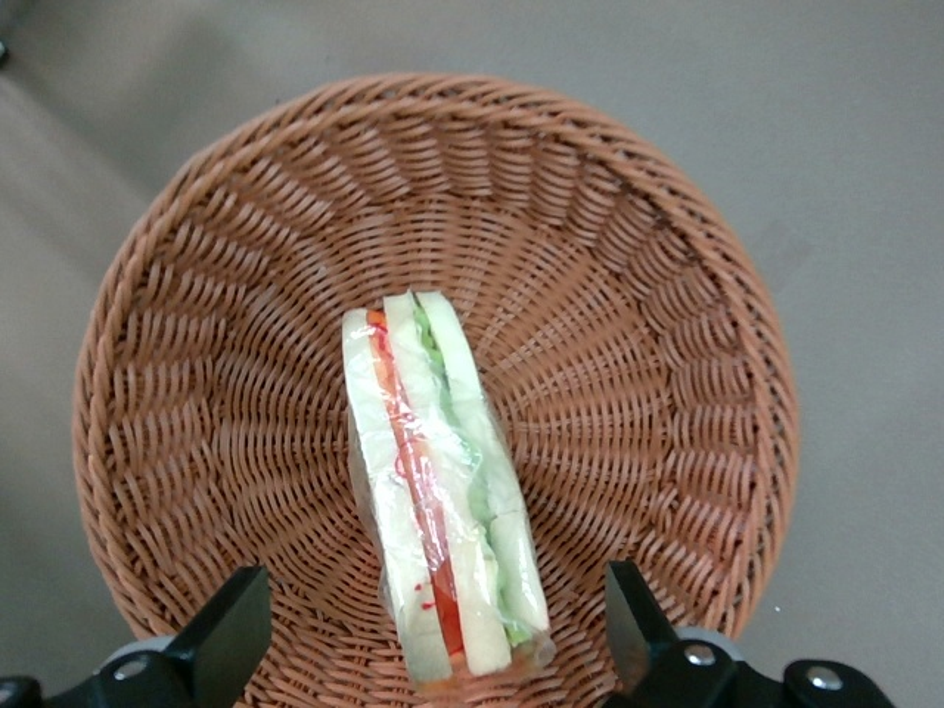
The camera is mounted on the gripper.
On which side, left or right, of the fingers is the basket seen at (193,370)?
left
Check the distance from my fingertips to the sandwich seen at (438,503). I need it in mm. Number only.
26
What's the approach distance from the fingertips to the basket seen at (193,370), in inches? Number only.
4.4
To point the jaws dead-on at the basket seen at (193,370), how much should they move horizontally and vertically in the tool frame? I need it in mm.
left 120, up 30
